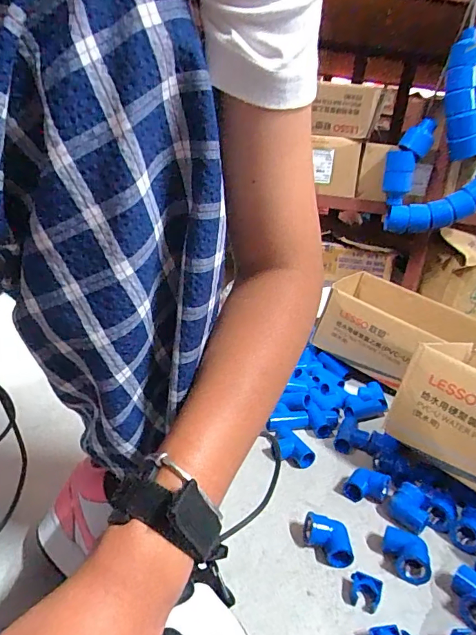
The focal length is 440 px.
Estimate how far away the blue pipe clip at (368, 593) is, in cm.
41.7
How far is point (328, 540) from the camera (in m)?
0.45
